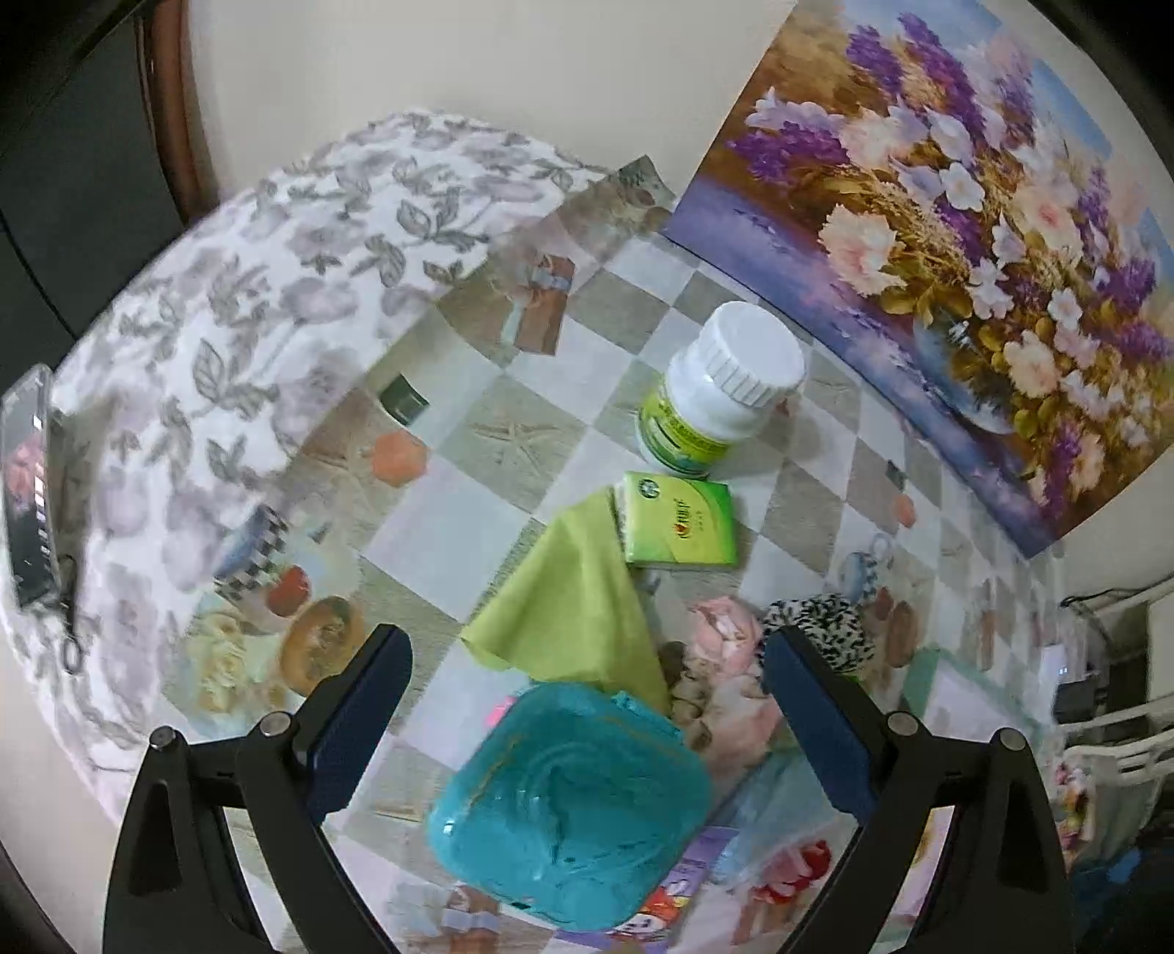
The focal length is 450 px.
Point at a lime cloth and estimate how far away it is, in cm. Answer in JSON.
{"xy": [569, 617], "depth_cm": 21.6}
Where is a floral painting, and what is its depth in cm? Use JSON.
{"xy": [902, 180], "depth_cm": 21.6}
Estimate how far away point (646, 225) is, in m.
0.351
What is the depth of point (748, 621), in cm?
20.7
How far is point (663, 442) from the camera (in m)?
0.237
